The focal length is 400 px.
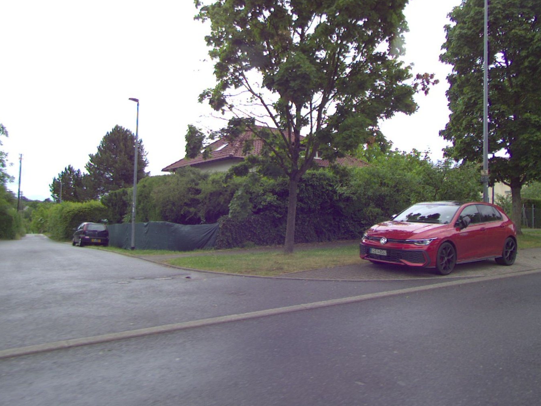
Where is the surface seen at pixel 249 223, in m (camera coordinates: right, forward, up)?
(-0.83, 15.70, -0.79)

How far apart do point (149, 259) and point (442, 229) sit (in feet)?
24.7

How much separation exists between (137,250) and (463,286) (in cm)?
1031

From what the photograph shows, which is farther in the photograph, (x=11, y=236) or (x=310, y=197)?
(x=11, y=236)

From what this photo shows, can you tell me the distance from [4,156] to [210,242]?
35.5 m

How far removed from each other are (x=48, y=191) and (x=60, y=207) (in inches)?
821

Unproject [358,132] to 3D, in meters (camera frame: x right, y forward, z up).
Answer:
(1.85, 8.60, 1.45)

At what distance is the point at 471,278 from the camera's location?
782 centimetres

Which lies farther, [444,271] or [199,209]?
[199,209]

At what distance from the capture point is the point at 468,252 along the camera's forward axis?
901 cm

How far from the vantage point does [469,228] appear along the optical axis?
29.2 feet

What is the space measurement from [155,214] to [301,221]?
7089mm

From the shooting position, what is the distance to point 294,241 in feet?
46.2

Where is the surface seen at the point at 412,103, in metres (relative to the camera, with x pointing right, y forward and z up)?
(3.79, 11.06, 2.59)

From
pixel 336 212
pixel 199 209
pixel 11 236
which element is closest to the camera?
pixel 199 209

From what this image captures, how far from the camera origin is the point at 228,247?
47.5 ft

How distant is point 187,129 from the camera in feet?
36.0

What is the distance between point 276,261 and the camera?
9.47 meters

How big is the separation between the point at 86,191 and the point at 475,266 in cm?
5052

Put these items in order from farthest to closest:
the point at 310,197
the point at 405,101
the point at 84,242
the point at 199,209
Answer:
1. the point at 84,242
2. the point at 310,197
3. the point at 199,209
4. the point at 405,101

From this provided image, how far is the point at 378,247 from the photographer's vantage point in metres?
8.48

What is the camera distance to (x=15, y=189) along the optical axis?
48521 millimetres

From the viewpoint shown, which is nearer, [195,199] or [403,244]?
[403,244]
